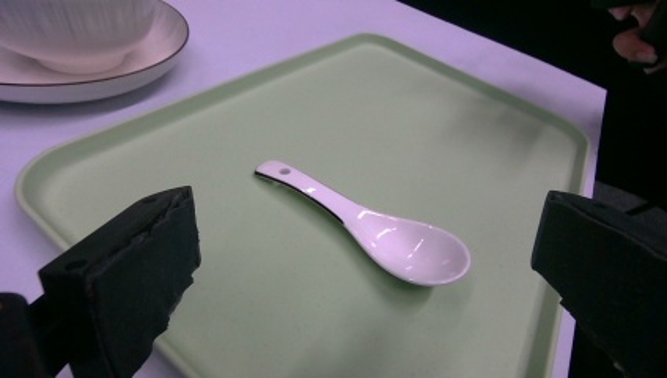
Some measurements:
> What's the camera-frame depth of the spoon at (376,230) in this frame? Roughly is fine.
Looks like 8 inches.
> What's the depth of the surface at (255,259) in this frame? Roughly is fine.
Looks like 7 inches.
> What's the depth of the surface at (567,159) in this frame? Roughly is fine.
Looks like 12 inches.
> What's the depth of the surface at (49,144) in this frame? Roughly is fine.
Looks like 8 inches.
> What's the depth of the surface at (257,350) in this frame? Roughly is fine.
Looks like 6 inches.
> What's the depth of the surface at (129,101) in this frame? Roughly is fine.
Looks like 10 inches.
